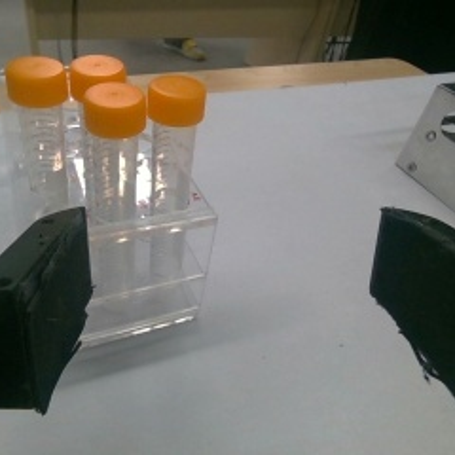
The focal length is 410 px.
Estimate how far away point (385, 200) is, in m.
0.318
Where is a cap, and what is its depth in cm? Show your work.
Position in the image: (35, 72)
Edges: (6, 82), (65, 82)
Span in pixels = 65 − 6 = 59 px
Physical span ≈ 2.0 cm
Distance from the camera = focal length × physical span / span in pixels = 410 × 2.0 / 59 = 13.9 cm
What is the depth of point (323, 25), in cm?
161.8
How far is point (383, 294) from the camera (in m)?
0.097
